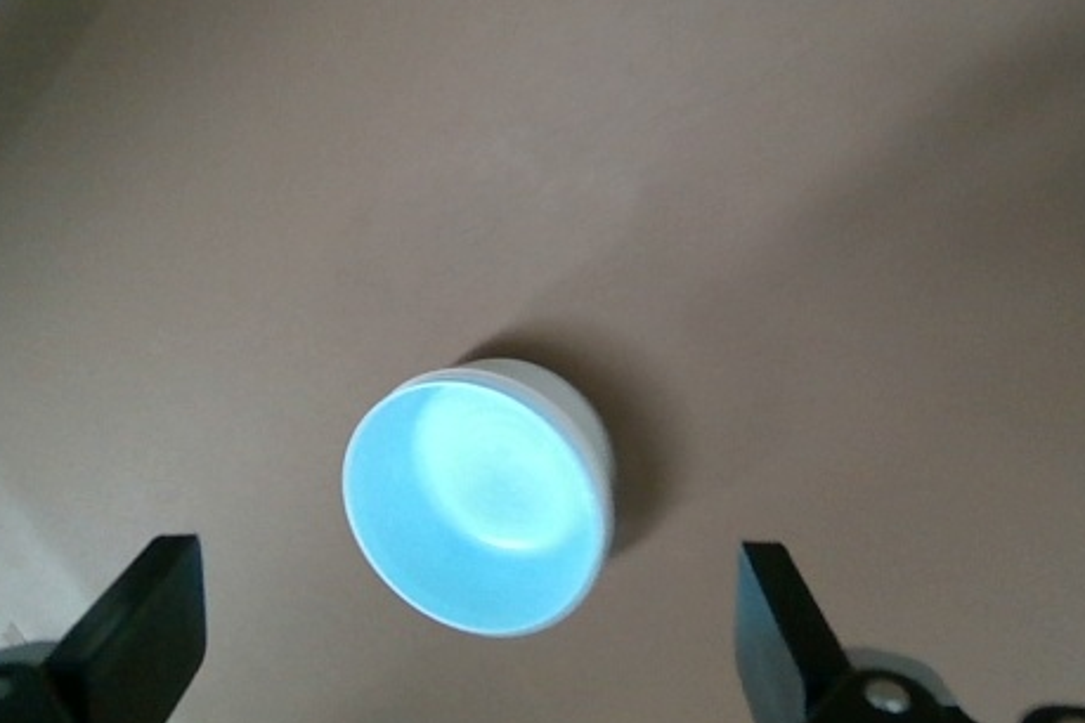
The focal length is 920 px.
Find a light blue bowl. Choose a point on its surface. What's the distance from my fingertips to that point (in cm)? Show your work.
Where the fingertips would meet: pixel (479, 563), depth ≈ 16.4 cm
Light blue bowl: pixel (478, 473), depth ≈ 44.4 cm
Ahead = object depth − fingertip depth = 44.4 − 16.4 = 28.0 cm
Right of the fingertips ≈ -1.9 cm
Down from the fingertips ≈ 5.8 cm
Straight-line distance = √(ahead² + right² + down²) = √(28.0² + (-1.9)² + 5.8²) = 28.7 cm
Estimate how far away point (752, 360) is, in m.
0.397
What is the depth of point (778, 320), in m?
0.389
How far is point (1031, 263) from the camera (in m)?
0.350
